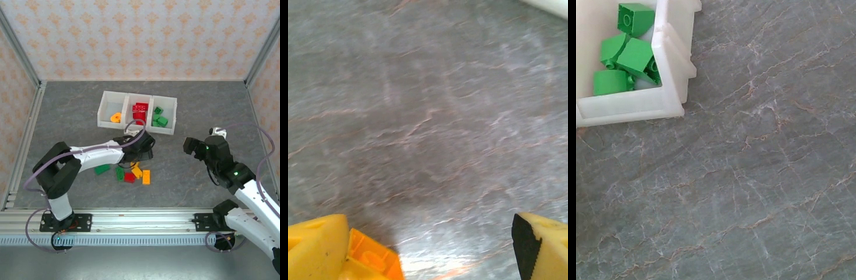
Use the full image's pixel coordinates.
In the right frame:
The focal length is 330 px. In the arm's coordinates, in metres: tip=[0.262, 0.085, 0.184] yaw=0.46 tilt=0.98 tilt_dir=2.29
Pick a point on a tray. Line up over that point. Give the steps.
Tray: pixel (675, 35)
Spot straight below the gripper: (809, 259)
Gap right in the picture ≈ -0.087 m
Gap up in the picture ≈ 0.183 m
Picture right, in the arm's axes = (cos(yaw), sin(yaw)) = (cos(0.46), sin(0.46)) = (0.896, 0.444)
Picture up, in the arm's axes = (-sin(yaw), cos(yaw)) = (-0.444, 0.896)
Move = gap right × picture right + gap up × picture up = -0.087 × (0.896, 0.444) + 0.183 × (-0.444, 0.896) = (-0.159, 0.125) m
Goal = tip + move = (0.262, 0.085) + (-0.159, 0.125) = (0.103, 0.210) m
Length of the move = √((-0.159)² + 0.125²) = 0.202 m
Lined up before the move (within 0.02 m)? 0.202 ≥ 0.02, so no
